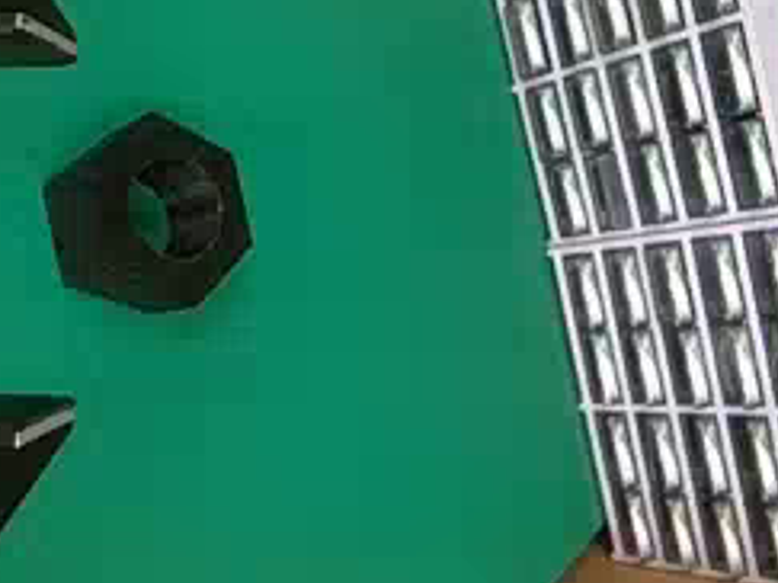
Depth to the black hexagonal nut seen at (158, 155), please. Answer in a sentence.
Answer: Seen from the camera, the black hexagonal nut seen at (158, 155) lies at a depth of 0.337 m.
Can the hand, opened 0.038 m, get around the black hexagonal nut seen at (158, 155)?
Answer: No.
